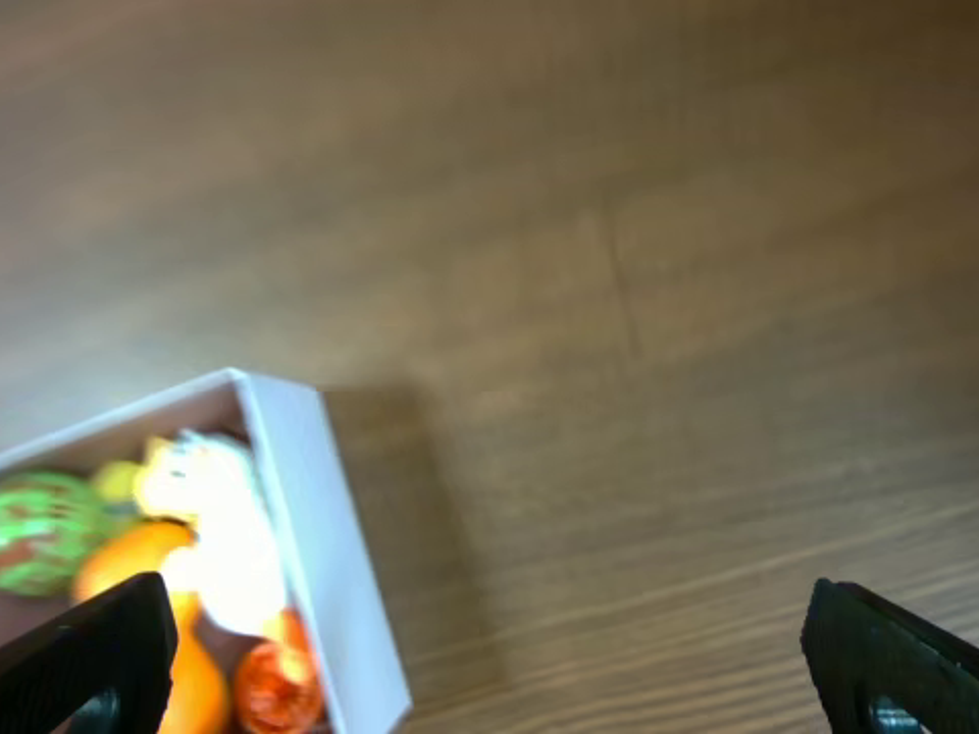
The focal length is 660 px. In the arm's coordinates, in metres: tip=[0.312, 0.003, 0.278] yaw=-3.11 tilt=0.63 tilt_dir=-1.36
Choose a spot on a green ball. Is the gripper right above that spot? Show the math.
Green ball: at (33, 518)
Going straight down, the gripper lands at: (574, 520)
Error right in the picture ≈ -0.270 m
Error up in the picture ≈ 0.001 m
Picture right, in the arm's axes = (cos(yaw), sin(yaw)) = (cos(-3.11), sin(-3.11)) = (-1.000, -0.032)
Picture up, in the arm's axes = (-sin(yaw), cos(yaw)) = (0.032, -1.000)
Move = error right * picture right + error up * picture up = -0.270 * (-1.000, -0.032) + 0.001 * (0.032, -1.000) = (0.270, 0.008) m
Target = tip + move = (0.312, 0.003) + (0.270, 0.008) = (0.582, 0.011) m
Distance to move = sqrt(0.270^2 + 0.008^2) = 0.270 m
Lined up (within 0.02 m)? 0.270 >= 0.02, so no
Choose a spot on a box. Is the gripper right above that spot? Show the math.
Box: at (260, 398)
Going straight down, the gripper lands at: (574, 520)
Error right in the picture ≈ -0.151 m
Error up in the picture ≈ 0.061 m
Picture right, in the arm's axes = (cos(yaw), sin(yaw)) = (cos(-3.11), sin(-3.11)) = (-1.000, -0.032)
Picture up, in the arm's axes = (-sin(yaw), cos(yaw)) = (0.032, -1.000)
Move = error right * picture right + error up * picture up = -0.151 * (-1.000, -0.032) + 0.061 * (0.032, -1.000) = (0.153, -0.056) m
Target = tip + move = (0.312, 0.003) + (0.153, -0.056) = (0.465, -0.053) m
Distance to move = sqrt(0.153^2 + (-0.056)^2) = 0.163 m
Lined up (within 0.02 m)? 0.163 >= 0.02, so no
